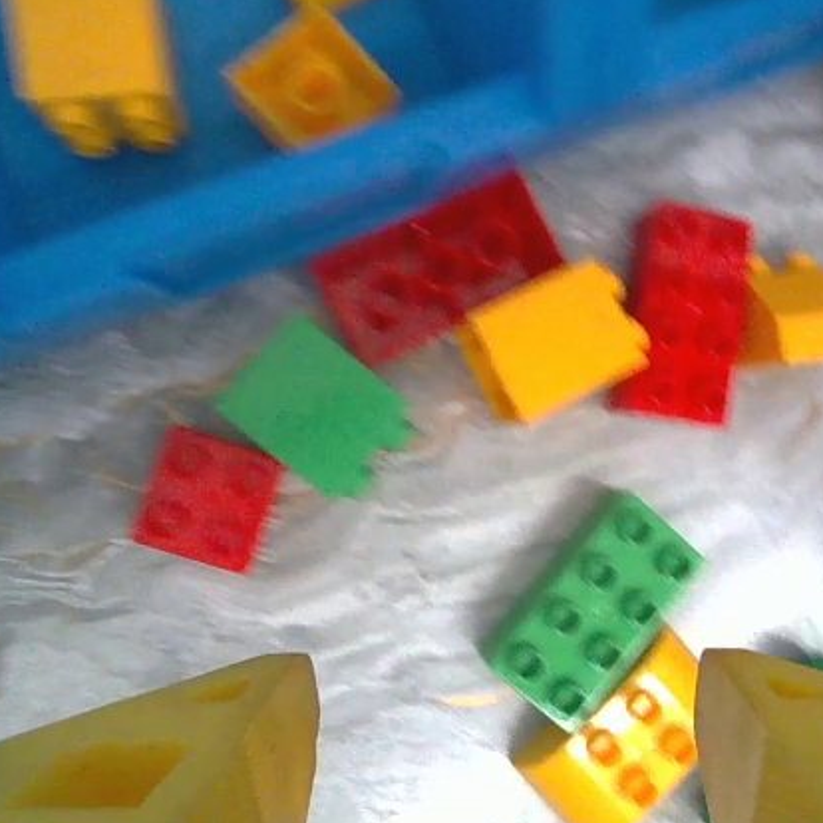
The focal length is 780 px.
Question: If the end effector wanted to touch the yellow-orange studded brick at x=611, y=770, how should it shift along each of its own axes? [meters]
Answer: 0.031 meters to the right, 0.116 meters down and 0.084 meters forward

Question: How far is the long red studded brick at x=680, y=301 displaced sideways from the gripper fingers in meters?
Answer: 0.052 meters to the right

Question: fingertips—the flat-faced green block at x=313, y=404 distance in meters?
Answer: approx. 0.118 meters

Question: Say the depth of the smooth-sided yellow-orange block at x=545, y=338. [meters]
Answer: approx. 0.207 meters

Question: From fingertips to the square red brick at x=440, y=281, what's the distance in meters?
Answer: approx. 0.141 meters

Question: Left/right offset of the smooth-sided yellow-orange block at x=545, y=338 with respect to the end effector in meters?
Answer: 0.011 meters to the right

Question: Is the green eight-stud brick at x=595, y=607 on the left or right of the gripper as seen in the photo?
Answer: right

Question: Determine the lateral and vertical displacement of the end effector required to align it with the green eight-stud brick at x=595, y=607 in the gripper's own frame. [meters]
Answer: 0.026 meters to the right and 0.075 meters down

